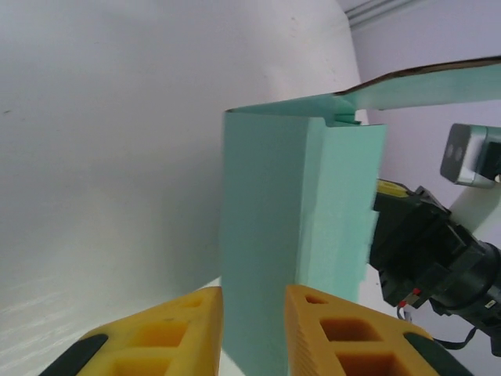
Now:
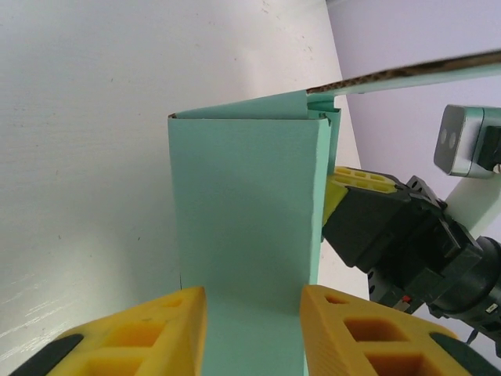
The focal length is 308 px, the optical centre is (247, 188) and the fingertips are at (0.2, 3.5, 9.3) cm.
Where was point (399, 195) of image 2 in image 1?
[411, 199]
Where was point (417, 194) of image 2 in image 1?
[427, 200]
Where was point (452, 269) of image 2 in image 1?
[459, 265]
